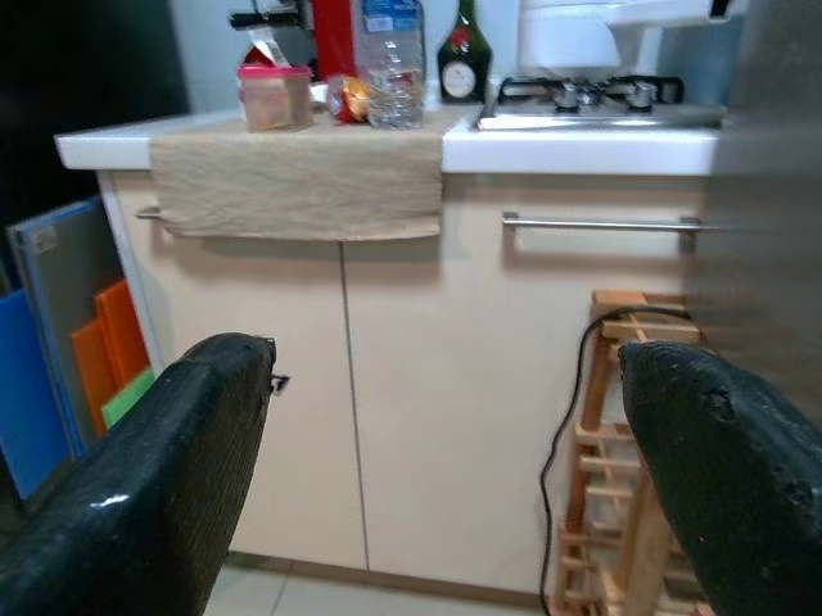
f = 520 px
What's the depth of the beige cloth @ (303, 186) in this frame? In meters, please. Roughly 0.557 meters
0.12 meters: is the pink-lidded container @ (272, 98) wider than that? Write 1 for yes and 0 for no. 0
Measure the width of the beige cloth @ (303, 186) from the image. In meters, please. Roughly 0.114 meters
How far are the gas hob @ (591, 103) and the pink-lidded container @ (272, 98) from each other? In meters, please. Roughly 0.356 meters
